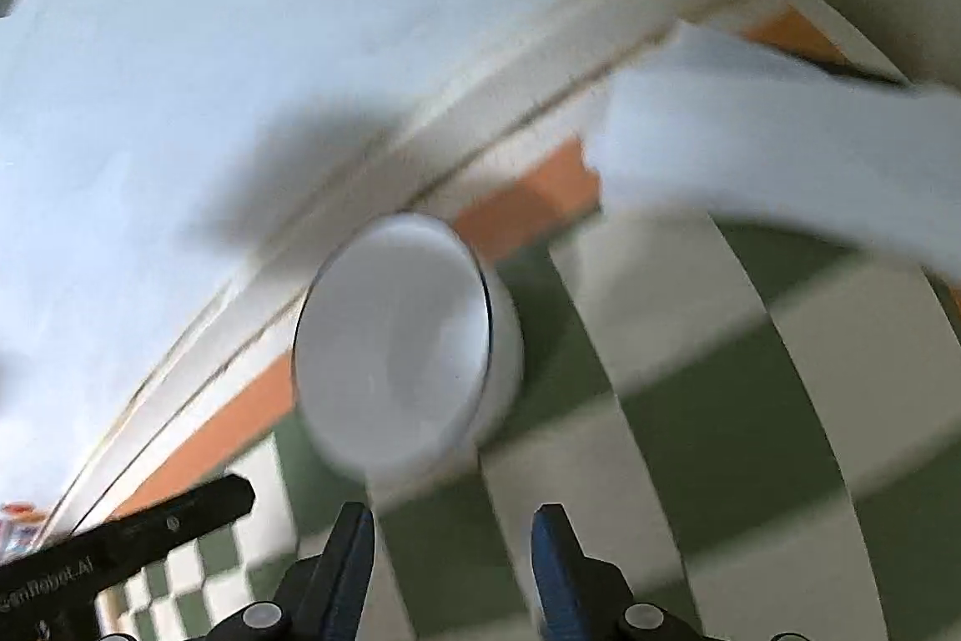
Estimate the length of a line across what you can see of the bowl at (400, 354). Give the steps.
Physical size ≈ 11.5 cm
Opposite edges: (317, 273), (486, 442)
Size in pixels = √((486 - 317)² + (442 - 273)²) = 239 px
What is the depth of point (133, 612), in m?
0.490
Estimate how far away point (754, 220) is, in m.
0.185
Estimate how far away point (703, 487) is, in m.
0.189
